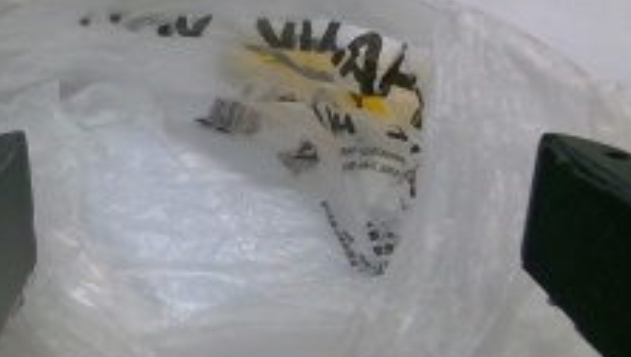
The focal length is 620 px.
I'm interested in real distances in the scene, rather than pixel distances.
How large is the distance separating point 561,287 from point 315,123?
17.2 centimetres

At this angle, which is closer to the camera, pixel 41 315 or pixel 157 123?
pixel 41 315

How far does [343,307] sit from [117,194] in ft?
0.352

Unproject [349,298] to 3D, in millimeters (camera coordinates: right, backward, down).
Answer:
(11, -223, 42)

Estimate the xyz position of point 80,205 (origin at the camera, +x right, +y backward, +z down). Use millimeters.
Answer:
(-100, -251, 12)

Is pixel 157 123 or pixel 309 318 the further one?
pixel 157 123

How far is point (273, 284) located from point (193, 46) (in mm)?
120

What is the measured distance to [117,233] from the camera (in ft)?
0.802

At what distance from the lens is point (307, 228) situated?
0.807ft

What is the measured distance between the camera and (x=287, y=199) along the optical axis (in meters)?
0.259

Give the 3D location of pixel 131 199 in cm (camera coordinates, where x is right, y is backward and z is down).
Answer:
(-7.9, -25.6, 0.9)

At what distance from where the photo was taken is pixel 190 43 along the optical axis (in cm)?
28.0

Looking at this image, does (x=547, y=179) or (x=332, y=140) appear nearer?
(x=547, y=179)

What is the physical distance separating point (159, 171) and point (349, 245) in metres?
0.091

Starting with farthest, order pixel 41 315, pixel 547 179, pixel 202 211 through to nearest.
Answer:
pixel 202 211 → pixel 41 315 → pixel 547 179

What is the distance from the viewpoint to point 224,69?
0.912ft

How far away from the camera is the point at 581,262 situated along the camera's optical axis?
0.091 metres

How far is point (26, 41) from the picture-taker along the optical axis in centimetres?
30.2

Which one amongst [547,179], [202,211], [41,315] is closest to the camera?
[547,179]

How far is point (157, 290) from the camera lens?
0.226 metres

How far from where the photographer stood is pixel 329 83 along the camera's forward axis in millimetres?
247

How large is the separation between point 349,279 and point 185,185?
3.25 inches

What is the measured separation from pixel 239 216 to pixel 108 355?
7.4 cm
